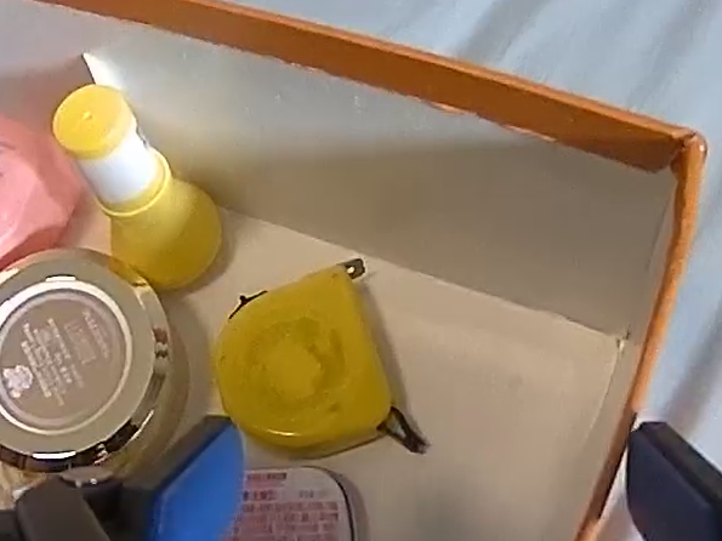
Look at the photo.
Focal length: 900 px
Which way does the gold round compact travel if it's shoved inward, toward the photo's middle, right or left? right
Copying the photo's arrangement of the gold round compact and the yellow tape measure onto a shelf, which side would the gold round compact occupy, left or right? left
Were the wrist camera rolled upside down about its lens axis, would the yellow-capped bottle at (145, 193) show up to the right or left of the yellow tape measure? right
